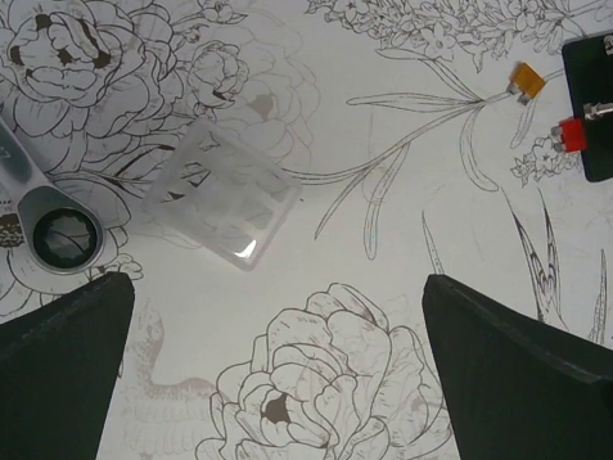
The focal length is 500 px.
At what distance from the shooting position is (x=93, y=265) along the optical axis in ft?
0.741

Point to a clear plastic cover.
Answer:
(224, 195)

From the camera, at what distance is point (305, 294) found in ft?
0.856

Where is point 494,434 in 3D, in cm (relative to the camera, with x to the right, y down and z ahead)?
(3.8, 4.2, 10.4)

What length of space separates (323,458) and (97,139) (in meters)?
0.199

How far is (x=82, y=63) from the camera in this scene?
22.1cm

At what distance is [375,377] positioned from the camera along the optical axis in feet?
0.907

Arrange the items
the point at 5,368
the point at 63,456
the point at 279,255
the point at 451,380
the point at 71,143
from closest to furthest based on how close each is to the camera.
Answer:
1. the point at 5,368
2. the point at 63,456
3. the point at 451,380
4. the point at 71,143
5. the point at 279,255

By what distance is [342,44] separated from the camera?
0.261m

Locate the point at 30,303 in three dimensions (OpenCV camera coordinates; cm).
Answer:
(-12.4, 3.3, 21.9)

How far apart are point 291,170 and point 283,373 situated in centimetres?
10.4

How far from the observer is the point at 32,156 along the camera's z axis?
0.217m

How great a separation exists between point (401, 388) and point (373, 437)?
0.100ft

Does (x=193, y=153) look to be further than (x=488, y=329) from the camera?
Yes

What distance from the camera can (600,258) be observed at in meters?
0.323

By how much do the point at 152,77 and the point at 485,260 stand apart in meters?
0.207

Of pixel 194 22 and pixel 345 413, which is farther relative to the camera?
pixel 345 413

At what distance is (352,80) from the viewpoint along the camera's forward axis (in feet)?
0.864
